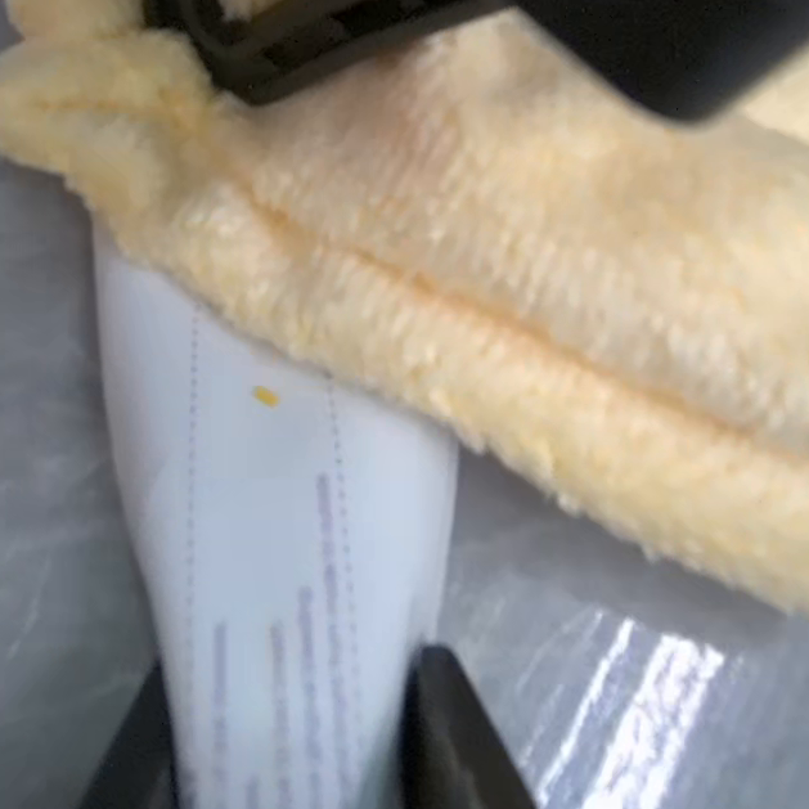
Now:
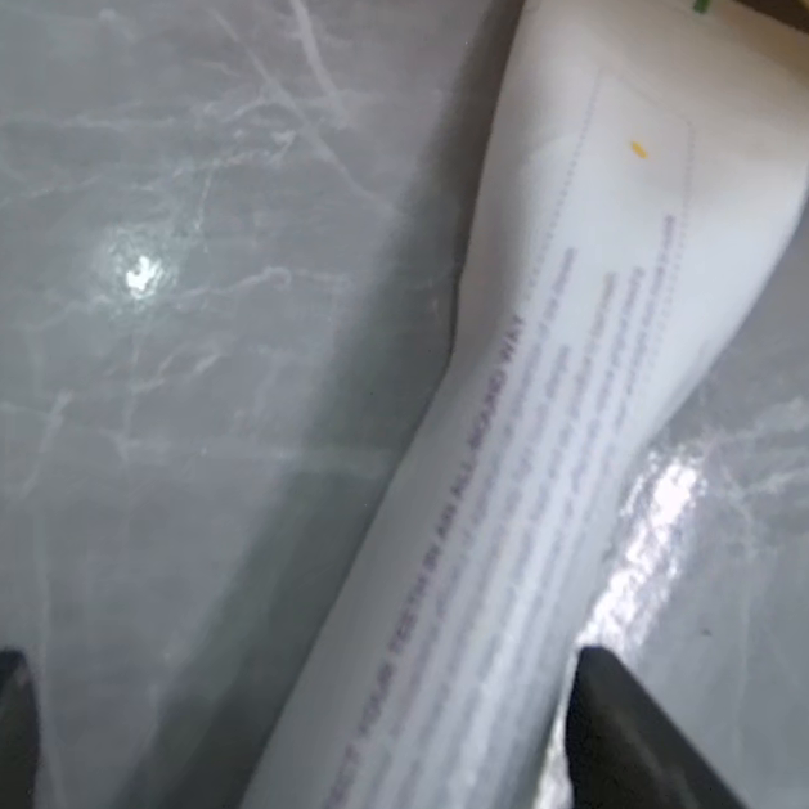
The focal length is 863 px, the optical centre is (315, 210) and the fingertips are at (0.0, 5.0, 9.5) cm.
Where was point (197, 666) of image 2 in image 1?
out of view
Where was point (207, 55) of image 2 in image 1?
[58, 396]
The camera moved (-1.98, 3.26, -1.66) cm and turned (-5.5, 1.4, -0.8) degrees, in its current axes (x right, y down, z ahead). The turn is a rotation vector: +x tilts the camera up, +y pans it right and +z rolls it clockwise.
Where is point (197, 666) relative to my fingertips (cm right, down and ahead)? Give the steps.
Match in image 1: out of view, so can't triangulate
Depth ~ 10.2 cm
Right of the camera ~ -1.4 cm
Down from the camera ~ 5.1 cm
From the fingertips = (right, down, depth) - fingertips = (-1.4, 5.1, 10.2) - (0.0, 5.0, 9.5) = (-1.4, 0.1, 0.7) cm
Is that point where the fingertips would close? maybe
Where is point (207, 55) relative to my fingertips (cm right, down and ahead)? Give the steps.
Match in image 1: (58, 396)
Lens distortion: small, but non-square pixels can throw off triangulation
Depth ~ 12.7 cm
Right of the camera ~ -1.6 cm
Down from the camera ~ -2.1 cm
From the fingertips = (right, down, depth) - fingertips = (-1.6, -2.1, 12.7) - (0.0, 5.0, 9.5) = (-1.6, -7.1, 3.2) cm
Is that point where the fingertips would close? no
